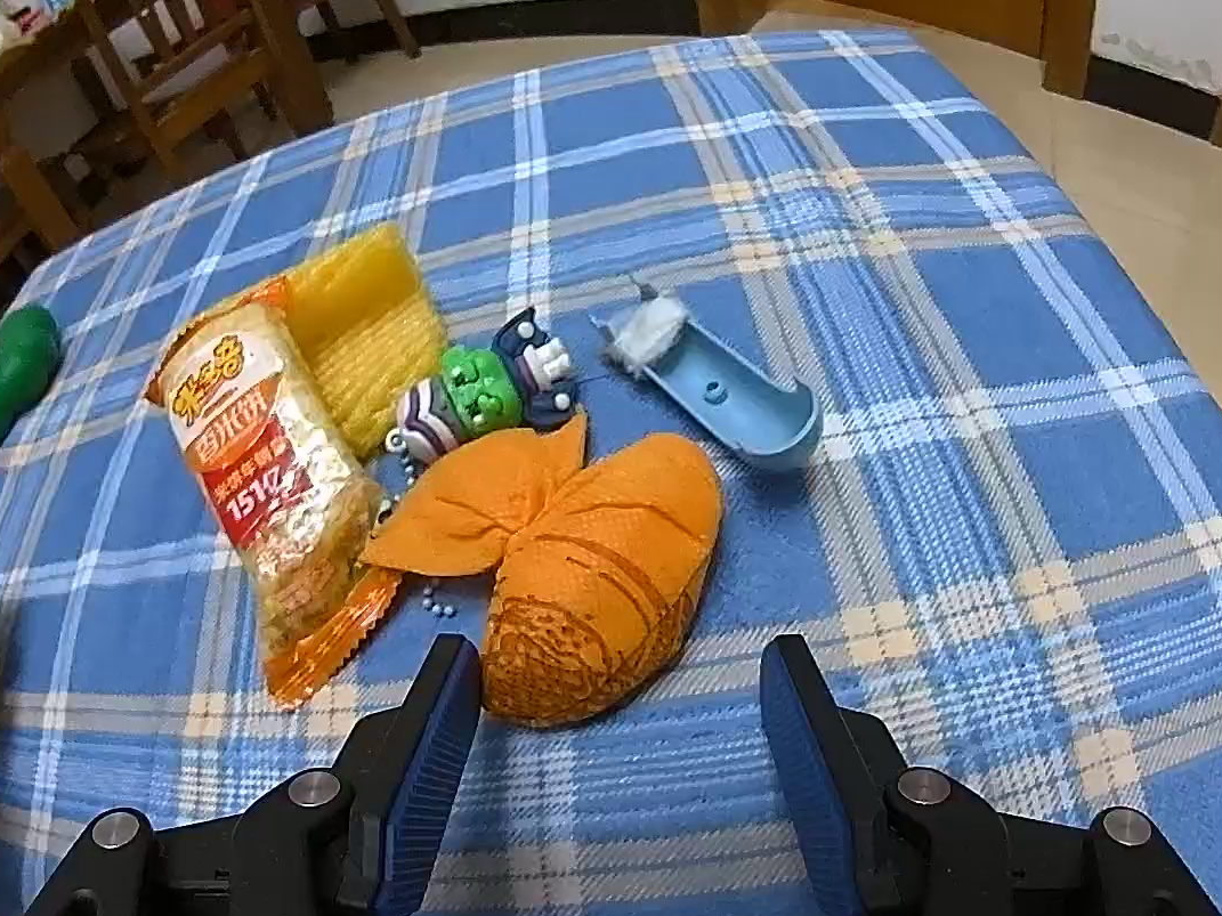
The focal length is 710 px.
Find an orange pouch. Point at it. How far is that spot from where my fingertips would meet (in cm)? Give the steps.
Where the fingertips would meet: pixel (633, 665), depth ≈ 12.9 cm
Orange pouch: pixel (596, 581), depth ≈ 11.7 cm
Forward = object depth - fingertip depth = 11.7 - 12.9 = -1.2 cm
Right of the fingertips ≈ -0.6 cm
Down from the fingertips ≈ -1.8 cm
Straight-line distance = √(forward² + right² + down²) = √((-1.2)² + (-0.6)² + (-1.8)²) = 2.2 cm
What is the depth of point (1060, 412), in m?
0.145
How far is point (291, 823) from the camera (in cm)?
6.7
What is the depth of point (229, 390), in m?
0.149
